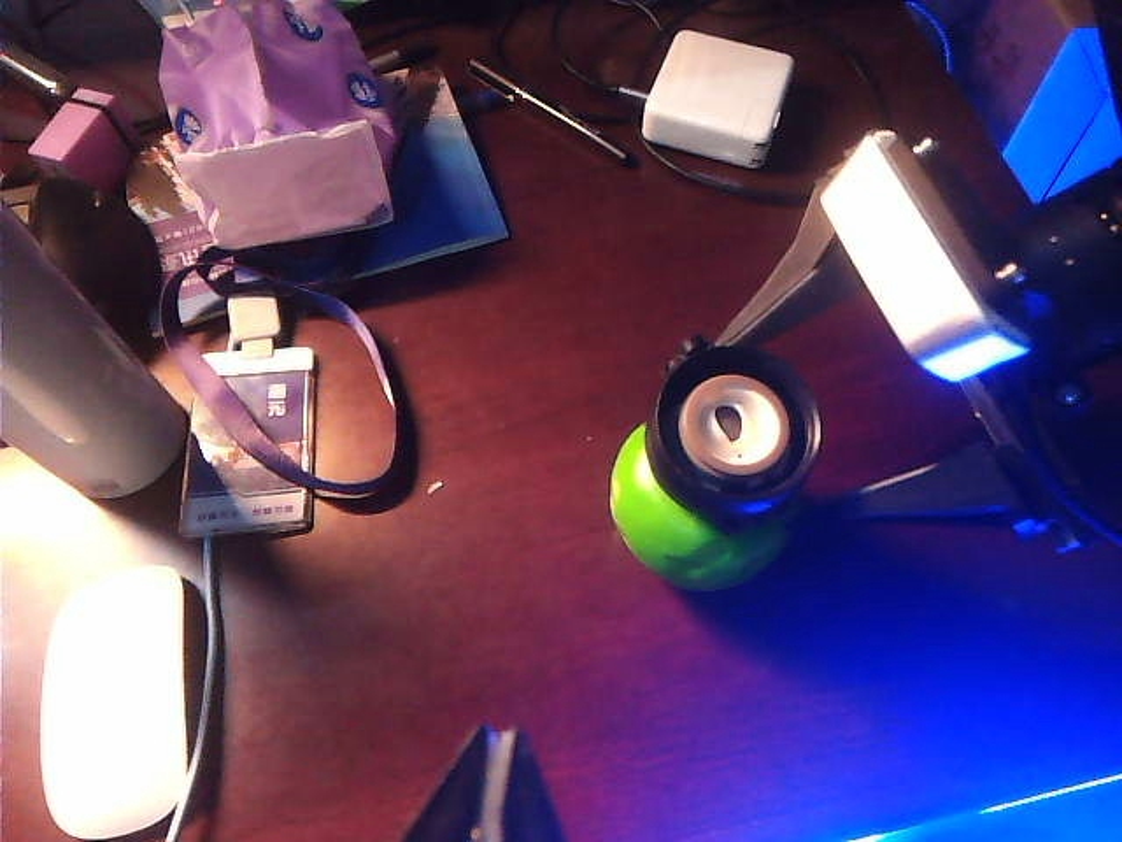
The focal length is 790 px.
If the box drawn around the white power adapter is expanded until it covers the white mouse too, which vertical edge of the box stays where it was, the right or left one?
right
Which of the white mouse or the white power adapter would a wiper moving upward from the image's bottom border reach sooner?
the white mouse
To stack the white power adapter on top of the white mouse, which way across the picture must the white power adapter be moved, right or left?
left
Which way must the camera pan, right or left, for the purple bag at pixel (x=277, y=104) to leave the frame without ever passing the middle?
right
